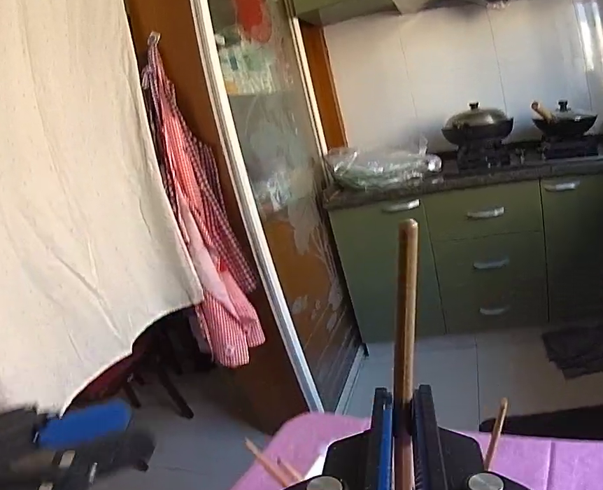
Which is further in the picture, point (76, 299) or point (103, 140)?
point (103, 140)

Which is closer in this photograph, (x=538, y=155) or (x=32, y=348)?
(x=32, y=348)

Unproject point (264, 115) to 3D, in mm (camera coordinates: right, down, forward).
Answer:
(-146, -459, 1496)

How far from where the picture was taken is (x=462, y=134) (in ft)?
5.53

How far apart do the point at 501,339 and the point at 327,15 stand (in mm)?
1749

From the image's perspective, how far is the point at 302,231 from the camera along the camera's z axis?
5.379 ft

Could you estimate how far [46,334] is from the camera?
3.014 feet

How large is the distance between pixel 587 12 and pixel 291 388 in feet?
7.28

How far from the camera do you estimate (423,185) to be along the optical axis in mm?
1658

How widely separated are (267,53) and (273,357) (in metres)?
1.12

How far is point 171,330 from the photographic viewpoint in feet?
8.05

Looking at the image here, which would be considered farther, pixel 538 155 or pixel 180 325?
pixel 180 325

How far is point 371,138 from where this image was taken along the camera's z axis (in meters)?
2.18

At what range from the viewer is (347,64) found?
2.10m

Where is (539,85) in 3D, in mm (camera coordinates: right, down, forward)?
(1118, -834, 1793)

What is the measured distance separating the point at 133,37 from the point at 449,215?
4.515ft

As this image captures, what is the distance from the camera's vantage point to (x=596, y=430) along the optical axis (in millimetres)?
1101

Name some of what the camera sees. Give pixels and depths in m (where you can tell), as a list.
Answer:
- red apron (196, 230): 1.272 m
- white cloth (22, 132)
- wooden chopstick (406, 314)
